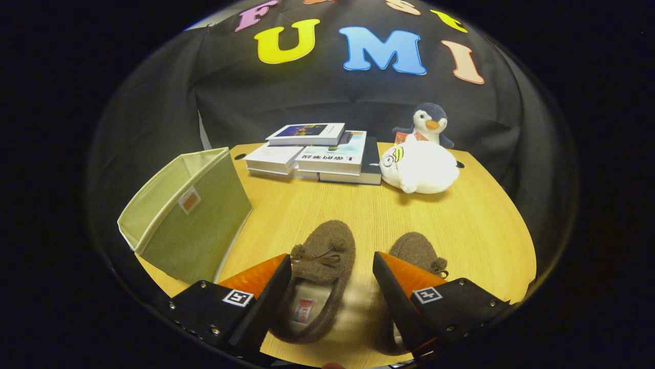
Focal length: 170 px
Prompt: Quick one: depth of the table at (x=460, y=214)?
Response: 28.8 centimetres

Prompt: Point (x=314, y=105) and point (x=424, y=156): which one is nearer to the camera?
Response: point (x=424, y=156)

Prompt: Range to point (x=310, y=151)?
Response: 43.0 centimetres

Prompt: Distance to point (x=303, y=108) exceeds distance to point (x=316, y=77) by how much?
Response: 10.8 centimetres

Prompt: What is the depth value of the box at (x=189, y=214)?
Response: 18.2 centimetres

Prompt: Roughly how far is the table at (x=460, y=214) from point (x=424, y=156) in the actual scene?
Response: 17.2 centimetres

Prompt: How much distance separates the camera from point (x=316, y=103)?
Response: 63.3 centimetres

